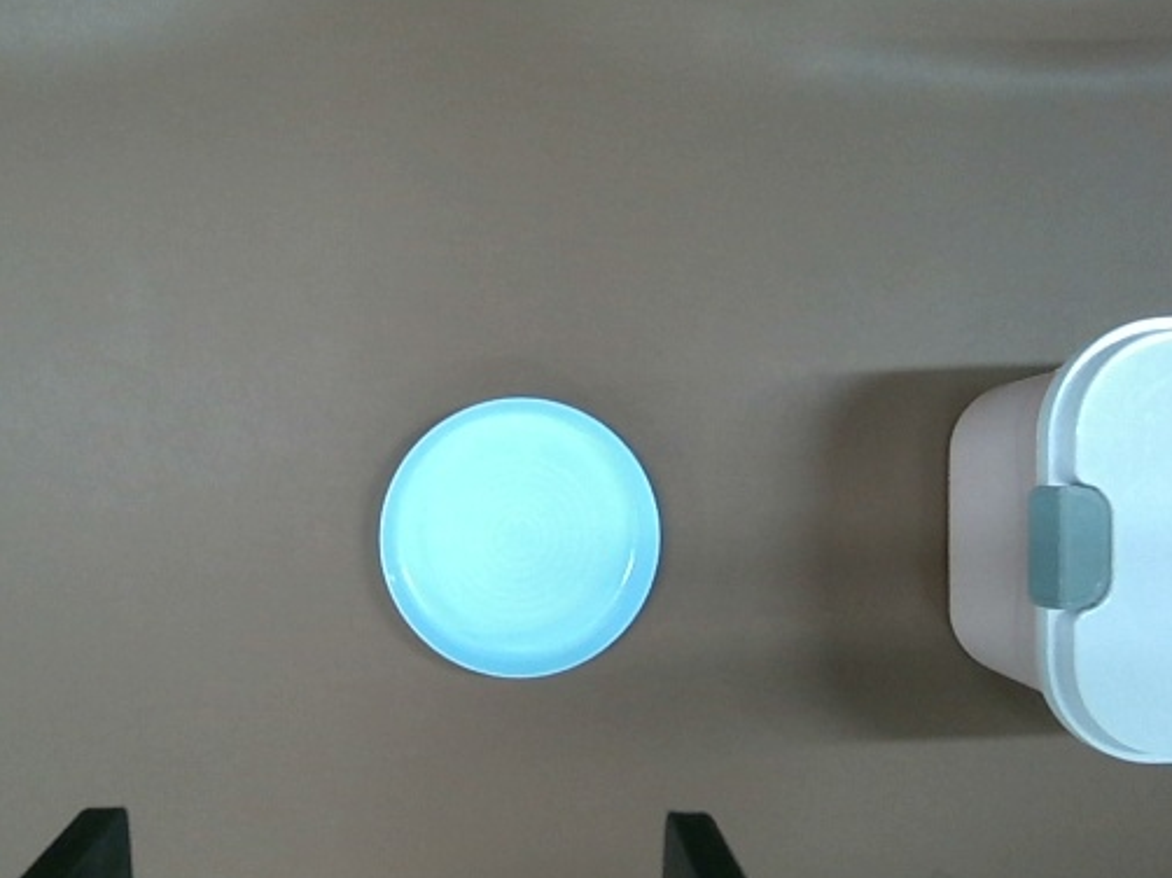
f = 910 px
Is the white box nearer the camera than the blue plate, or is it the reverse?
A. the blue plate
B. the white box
B
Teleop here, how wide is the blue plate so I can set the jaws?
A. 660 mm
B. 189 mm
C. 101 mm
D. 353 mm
B
